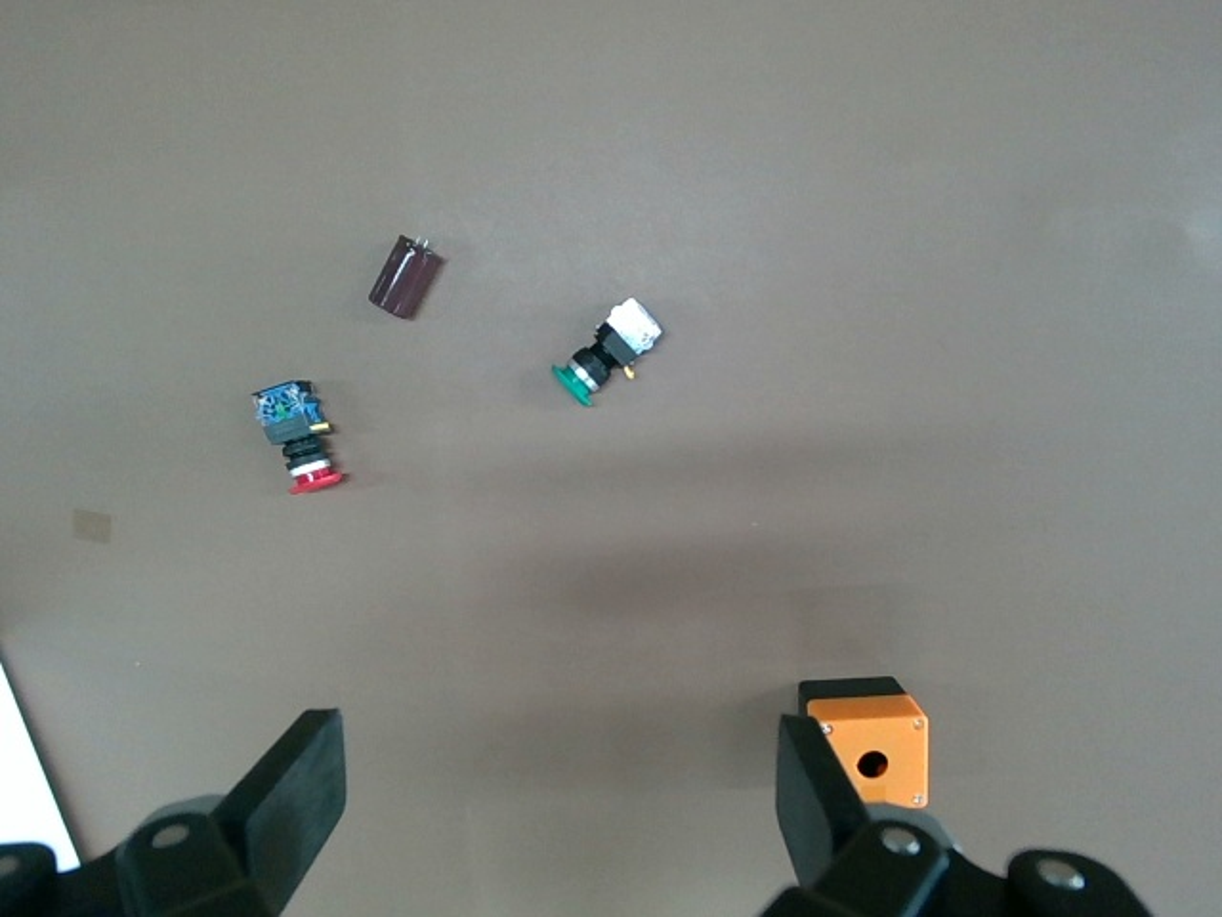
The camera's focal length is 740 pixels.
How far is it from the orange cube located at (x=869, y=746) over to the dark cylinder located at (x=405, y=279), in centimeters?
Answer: 46.2 cm.
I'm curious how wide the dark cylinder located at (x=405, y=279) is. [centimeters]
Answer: 3.4 cm.
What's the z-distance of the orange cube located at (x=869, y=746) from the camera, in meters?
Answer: 0.520 m.
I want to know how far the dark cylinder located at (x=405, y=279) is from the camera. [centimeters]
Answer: 51.2 cm.
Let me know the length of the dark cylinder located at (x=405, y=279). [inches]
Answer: 2.1 in.
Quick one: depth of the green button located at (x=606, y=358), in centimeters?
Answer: 51.9 cm.
